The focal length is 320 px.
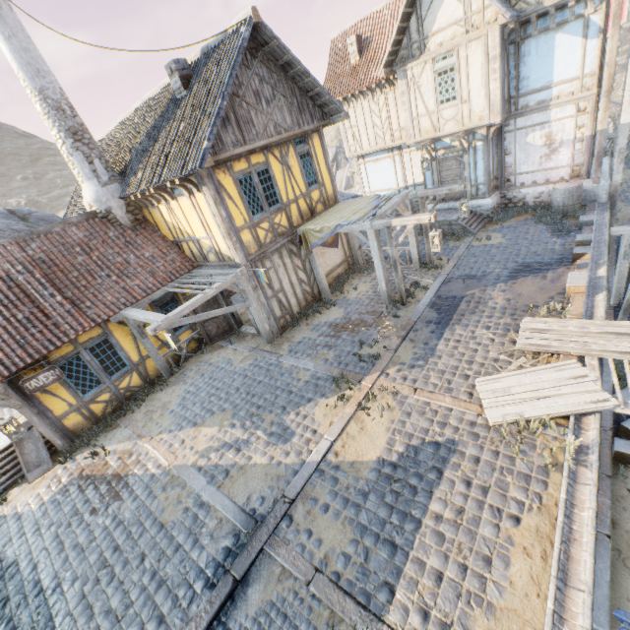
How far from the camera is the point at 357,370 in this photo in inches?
340

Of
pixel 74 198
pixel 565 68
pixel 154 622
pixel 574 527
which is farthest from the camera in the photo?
pixel 74 198

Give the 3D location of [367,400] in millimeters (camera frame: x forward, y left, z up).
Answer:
(7527, -1258, -2035)

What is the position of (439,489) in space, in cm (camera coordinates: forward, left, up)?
(543, -215, -301)

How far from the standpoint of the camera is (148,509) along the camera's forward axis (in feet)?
22.6

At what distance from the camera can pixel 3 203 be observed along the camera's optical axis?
58469 mm

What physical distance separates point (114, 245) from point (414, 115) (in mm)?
13683

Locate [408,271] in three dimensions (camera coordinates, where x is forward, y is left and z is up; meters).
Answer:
(12.80, -3.78, 1.78)

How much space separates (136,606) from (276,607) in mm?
2540

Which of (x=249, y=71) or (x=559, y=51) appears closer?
(x=249, y=71)

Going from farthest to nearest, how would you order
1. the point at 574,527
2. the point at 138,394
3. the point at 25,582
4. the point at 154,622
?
the point at 138,394
the point at 25,582
the point at 154,622
the point at 574,527

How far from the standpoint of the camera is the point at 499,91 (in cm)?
1195

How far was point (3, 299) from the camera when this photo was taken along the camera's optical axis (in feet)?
28.9

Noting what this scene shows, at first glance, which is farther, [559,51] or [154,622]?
[559,51]

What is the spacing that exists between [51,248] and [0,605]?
8.96m

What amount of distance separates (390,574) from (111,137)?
1891 cm

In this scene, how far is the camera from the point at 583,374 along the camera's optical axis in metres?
6.22

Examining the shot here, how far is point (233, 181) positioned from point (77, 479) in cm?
924

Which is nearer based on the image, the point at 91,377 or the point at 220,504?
the point at 220,504

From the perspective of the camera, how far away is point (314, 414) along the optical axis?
7746mm

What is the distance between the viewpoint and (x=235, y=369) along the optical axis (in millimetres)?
10492

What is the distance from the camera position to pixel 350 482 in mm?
6012

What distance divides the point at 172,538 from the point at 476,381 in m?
7.04
